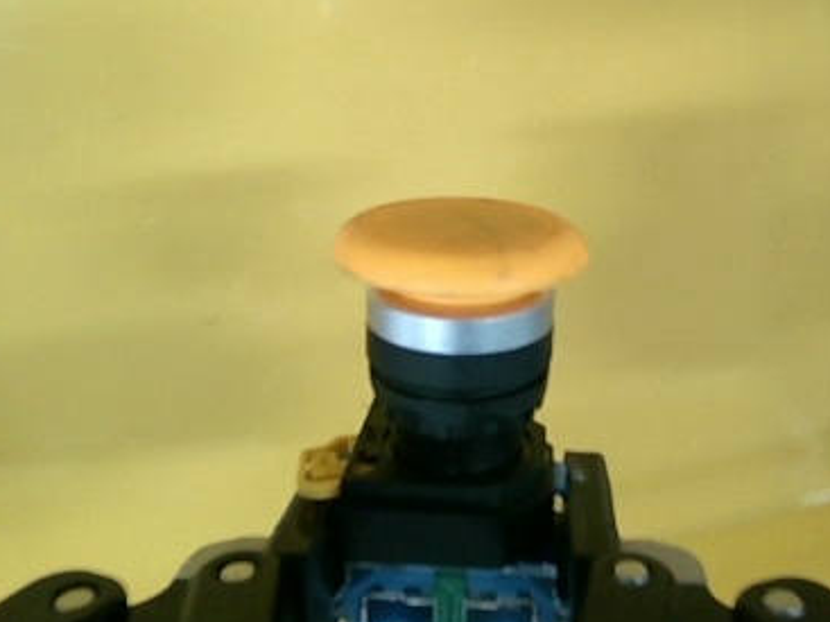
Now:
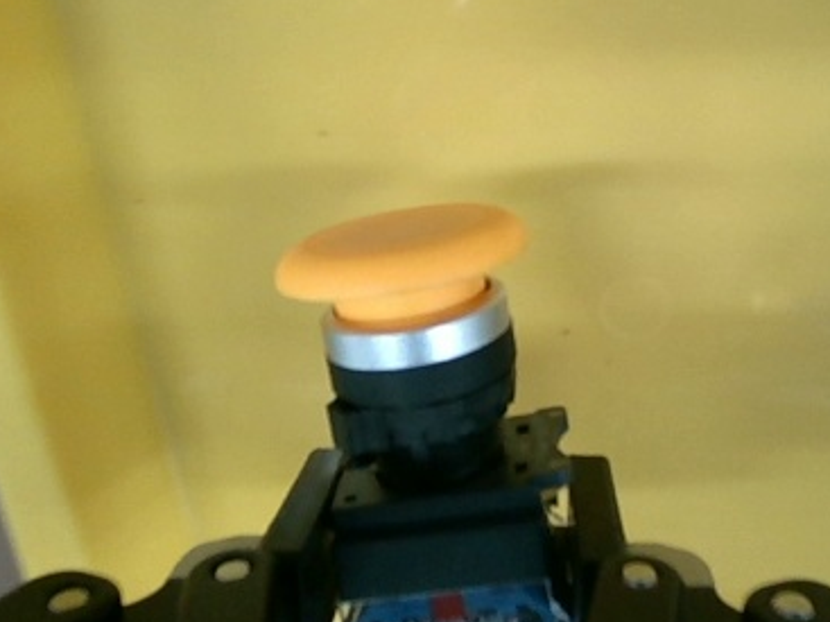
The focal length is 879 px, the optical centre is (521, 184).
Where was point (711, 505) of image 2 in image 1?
hidden
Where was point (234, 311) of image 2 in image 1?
out of view
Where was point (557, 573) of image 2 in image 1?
moved
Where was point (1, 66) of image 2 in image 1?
out of view
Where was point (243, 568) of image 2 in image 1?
on the gripper
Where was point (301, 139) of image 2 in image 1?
out of view
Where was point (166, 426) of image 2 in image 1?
out of view
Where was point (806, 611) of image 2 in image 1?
on the gripper
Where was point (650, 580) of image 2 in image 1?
on the gripper
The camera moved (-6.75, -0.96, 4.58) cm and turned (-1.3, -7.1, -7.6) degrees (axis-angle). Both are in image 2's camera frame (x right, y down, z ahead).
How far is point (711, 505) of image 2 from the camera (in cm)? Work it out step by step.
Same point in image 1: hidden, so can't triangulate
Estimated depth ≈ 21.1 cm
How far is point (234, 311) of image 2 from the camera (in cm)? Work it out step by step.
Same point in image 1: out of view, so can't triangulate
Estimated depth ≈ 19.6 cm
